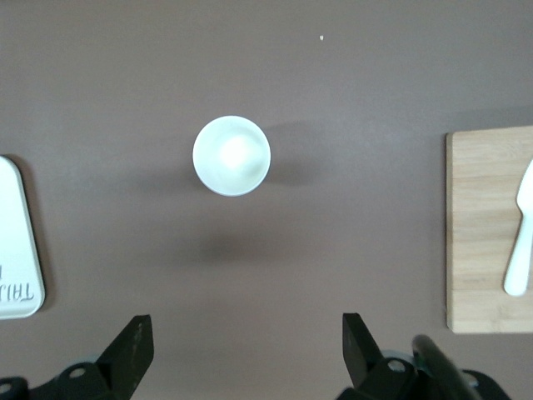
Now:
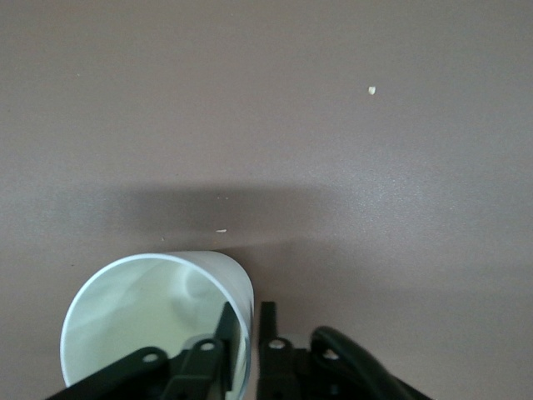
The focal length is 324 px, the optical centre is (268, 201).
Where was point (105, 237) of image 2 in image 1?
[186, 132]
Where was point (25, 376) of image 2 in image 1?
[153, 210]
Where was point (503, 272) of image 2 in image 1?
[393, 129]
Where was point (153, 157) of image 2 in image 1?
[207, 86]
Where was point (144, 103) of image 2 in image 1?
[199, 56]
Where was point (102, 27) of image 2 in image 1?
[169, 14]
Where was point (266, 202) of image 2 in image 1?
[270, 104]
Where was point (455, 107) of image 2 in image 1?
[365, 43]
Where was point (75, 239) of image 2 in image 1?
[170, 135]
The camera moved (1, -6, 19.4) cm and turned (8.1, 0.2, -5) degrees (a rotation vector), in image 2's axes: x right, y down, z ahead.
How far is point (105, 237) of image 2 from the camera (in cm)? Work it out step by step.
Same point in image 1: (186, 132)
Lens distortion: small
Without the rotation = (186, 132) rotated by (-8.1, -0.2, 5) degrees = (191, 172)
Parallax in x = 191 − 105 = 86 px
Pixels from centre = 191 − 268 = -77 px
Depth = (focal length × move right − pixels from centre × move ahead) ÷ parallax = (324 × 1 − (-77) × 19.4) ÷ 86 = (324 − (-1493.8)) ÷ 86 = 1817.8 ÷ 86 = 21.1 cm
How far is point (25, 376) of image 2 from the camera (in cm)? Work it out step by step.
Same point in image 1: (153, 210)
Lens distortion: small
Without the rotation = (153, 210) rotated by (-8.1, -0.2, 5) degrees = (148, 246)
Parallax in y = 246 − 376 = -130 px
Pixels from centre = 246 − 201 = 45 px
Depth = (focal length × move down − pixels from centre × move ahead) ÷ parallax = (324 × (-6) − 45 × 19.4) ÷ (-130) = (-1944 − 873) ÷ (-130) = -2817 ÷ (-130) = 21.7 cm
